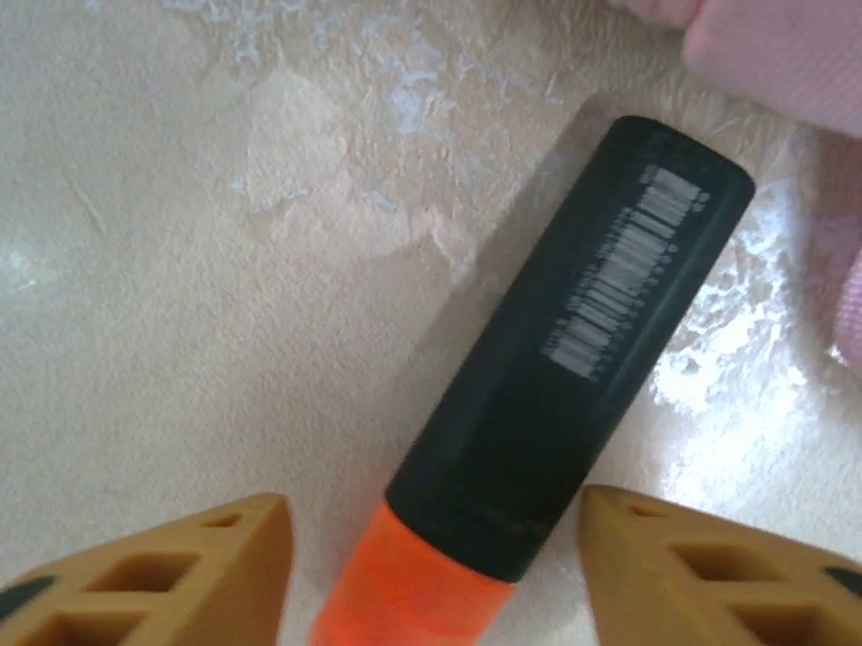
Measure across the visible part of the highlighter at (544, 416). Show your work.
Real size ≈ 2.6 cm
Opposite edges: (462, 366), (599, 451)
Apparent size = √((599 − 462)² + (451 − 366)²) = 161 px
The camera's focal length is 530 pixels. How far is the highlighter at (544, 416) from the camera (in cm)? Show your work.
Distance = focal length × real size / apparent size = 530 × 2.6 / 161 = 8.6 cm
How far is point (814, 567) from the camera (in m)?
0.063
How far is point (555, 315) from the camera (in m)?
0.079
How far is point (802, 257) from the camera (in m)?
0.087
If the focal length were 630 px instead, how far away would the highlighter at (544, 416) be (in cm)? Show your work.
Distance = focal length × real size / apparent size = 630 × 2.6 / 161 = 10.2 cm
